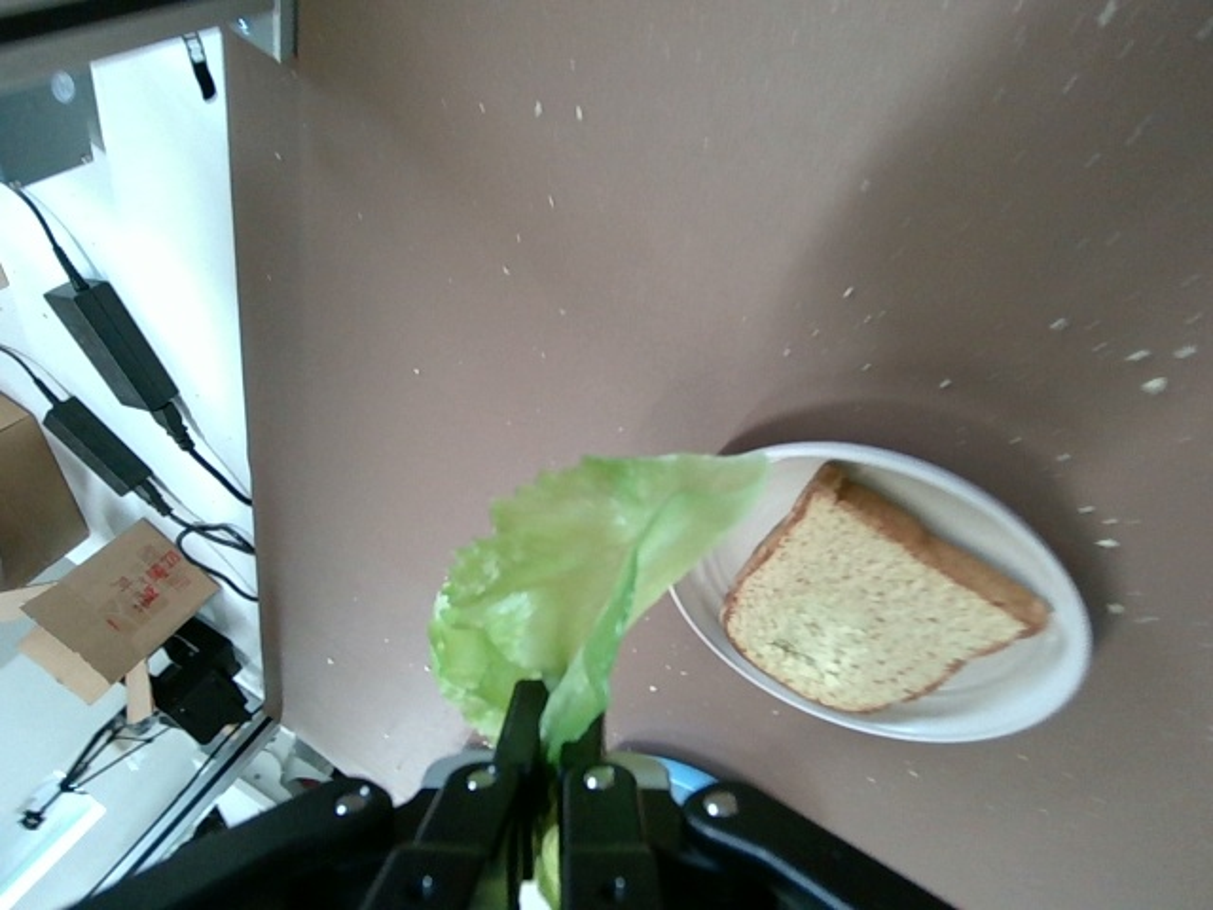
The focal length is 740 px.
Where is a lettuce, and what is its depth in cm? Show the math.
Location: (541, 598)
Edges: (467, 719), (655, 457)
Size in pixels = sqrt((655 - 467)**2 + (719 - 457)**2) = 322 px
Real size ~ 7.0 cm
Distance = focal length * real size / size in pixels = 740 * 7.0 / 322 = 16.1 cm
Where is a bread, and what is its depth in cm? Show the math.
Location: (857, 607)
Edges: (761, 542), (956, 670)
Size in pixels = sqrt((956 - 761)**2 + (670 - 542)**2) = 233 px
Real size ~ 10.9 cm
Distance = focal length * real size / size in pixels = 740 * 10.9 / 233 = 34.6 cm
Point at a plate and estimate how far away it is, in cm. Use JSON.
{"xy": [1009, 691], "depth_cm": 34.5}
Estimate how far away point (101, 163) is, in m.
0.46
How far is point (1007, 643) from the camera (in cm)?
32.1
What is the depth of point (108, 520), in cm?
96.6
